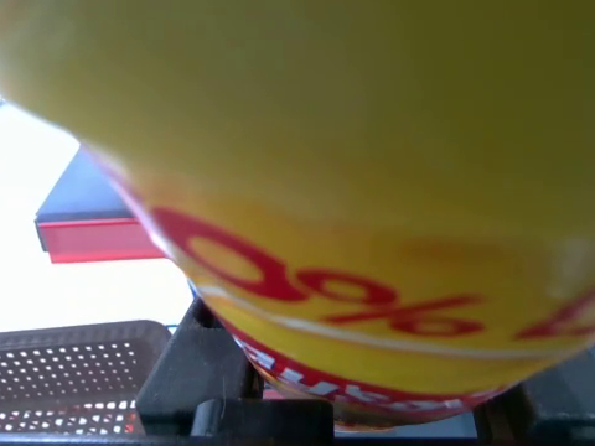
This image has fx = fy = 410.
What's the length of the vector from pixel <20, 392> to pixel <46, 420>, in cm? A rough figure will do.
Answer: Roughly 3 centimeters
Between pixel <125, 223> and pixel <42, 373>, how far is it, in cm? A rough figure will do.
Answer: Roughly 14 centimeters
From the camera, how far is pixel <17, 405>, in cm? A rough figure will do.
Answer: Roughly 37 centimeters
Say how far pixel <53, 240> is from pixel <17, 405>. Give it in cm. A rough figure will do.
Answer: Roughly 14 centimeters
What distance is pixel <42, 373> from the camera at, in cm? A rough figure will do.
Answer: Roughly 35 centimeters
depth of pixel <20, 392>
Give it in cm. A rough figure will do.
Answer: Roughly 36 centimeters
